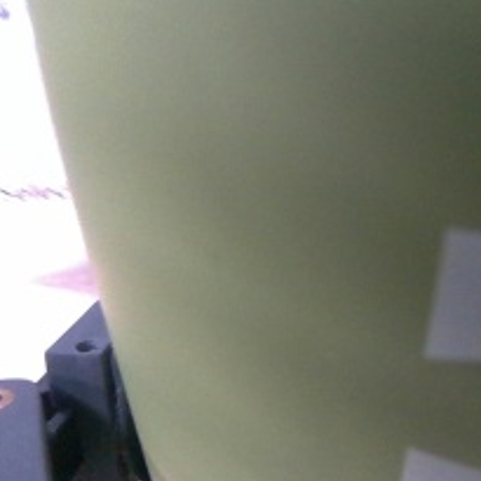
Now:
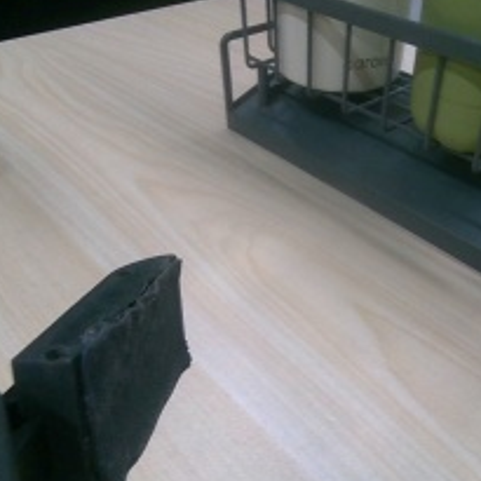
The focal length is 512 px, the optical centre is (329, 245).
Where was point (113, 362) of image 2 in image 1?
on the gripper
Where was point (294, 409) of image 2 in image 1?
out of view
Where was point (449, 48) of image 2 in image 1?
out of view
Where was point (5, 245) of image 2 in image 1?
out of view
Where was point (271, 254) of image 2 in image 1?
out of view
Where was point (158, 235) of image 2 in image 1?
out of view
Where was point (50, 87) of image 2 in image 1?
out of view
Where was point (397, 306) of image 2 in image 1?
out of view
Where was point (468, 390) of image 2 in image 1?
out of view
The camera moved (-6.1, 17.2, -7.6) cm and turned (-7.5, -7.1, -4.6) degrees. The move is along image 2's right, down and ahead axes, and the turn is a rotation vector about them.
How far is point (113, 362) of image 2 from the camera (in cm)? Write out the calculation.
In image 1: it moves with the camera, so can't triangulate
Depth: about 7.2 cm
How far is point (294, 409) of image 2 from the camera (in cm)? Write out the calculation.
In image 1: out of view, so can't triangulate
Depth: about 19.1 cm
